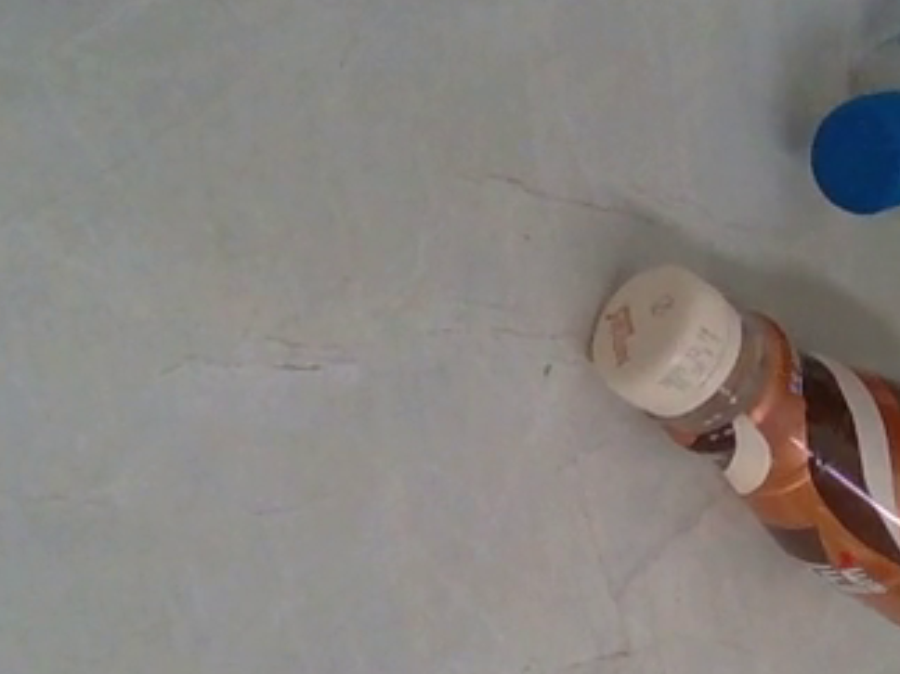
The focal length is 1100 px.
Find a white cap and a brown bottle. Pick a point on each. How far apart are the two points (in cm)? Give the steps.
White cap: at (664, 349), depth ≈ 24.5 cm
Brown bottle: at (856, 472), depth ≈ 27.2 cm
Gap in the image plane ≈ 5.8 cm
Depth gap = 27.2 - 24.5 = 2.7 cm
Straight-line distance = √(gap in the image plane² + depth gap²) = √(5.8² + 2.7²) = 6.4 cm
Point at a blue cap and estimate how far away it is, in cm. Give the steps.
Location: (881, 146)
Edges: (877, 93), (877, 213)
Apparent size = 213 - 93 = 120 px
True size ≈ 3.1 cm
Distance = focal length · true size / apparent size = 1100 · 3.1 / 120 = 28.4 cm
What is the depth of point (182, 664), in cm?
19.7
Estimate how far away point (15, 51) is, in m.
0.16
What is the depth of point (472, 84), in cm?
22.6
